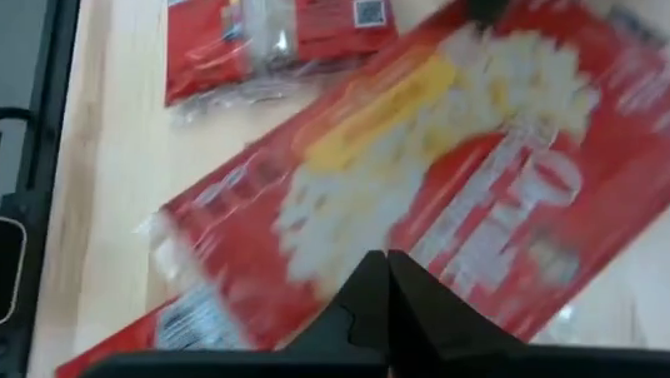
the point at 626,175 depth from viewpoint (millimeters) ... 131
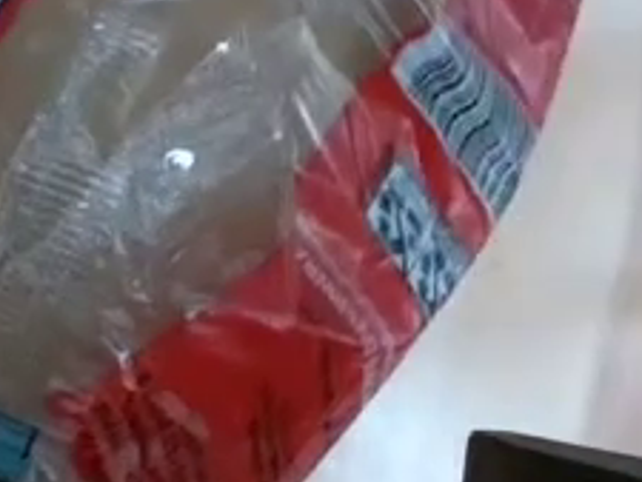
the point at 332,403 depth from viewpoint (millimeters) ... 112
